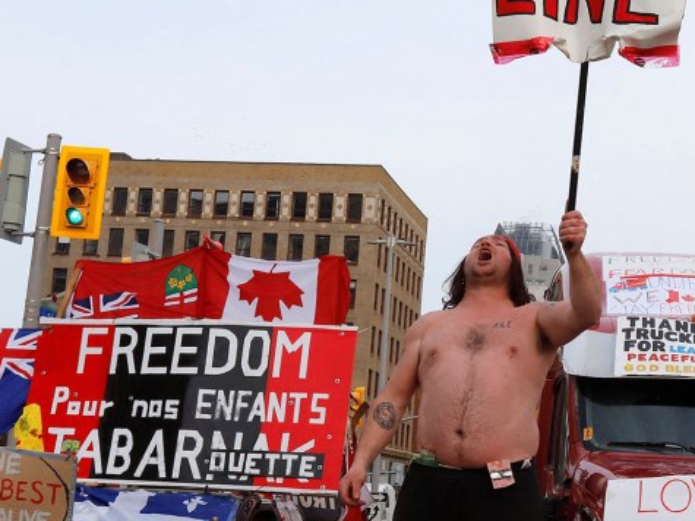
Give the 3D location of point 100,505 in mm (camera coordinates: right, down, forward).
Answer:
(-1446, 1444, 8437)

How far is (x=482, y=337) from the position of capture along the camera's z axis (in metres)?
5.34

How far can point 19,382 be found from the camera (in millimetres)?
12819

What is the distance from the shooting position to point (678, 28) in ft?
19.1

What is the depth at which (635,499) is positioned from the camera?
5.67m

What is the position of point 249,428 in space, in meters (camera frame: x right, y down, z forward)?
(-0.59, 1.02, 8.62)

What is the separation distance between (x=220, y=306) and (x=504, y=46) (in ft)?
31.1

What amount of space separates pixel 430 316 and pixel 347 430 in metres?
3.18

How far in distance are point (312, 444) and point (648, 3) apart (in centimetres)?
370

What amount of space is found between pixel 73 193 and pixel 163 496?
6999mm

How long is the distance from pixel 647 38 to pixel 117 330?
179 inches

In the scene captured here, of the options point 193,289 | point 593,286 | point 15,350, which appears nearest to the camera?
point 593,286

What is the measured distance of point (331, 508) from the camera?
11324 mm

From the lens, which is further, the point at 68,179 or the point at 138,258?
the point at 138,258

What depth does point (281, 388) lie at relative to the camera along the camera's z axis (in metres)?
8.66

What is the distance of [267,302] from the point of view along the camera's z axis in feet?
48.8

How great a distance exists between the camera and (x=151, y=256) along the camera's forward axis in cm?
2517

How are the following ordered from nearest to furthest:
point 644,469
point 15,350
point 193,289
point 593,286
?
1. point 593,286
2. point 644,469
3. point 15,350
4. point 193,289

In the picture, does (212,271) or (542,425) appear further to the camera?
(212,271)

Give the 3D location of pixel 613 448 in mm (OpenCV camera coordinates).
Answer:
(1419, 1005, 7399)

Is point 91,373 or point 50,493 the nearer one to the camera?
point 50,493

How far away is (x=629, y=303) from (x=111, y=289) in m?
8.16

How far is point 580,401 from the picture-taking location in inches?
301
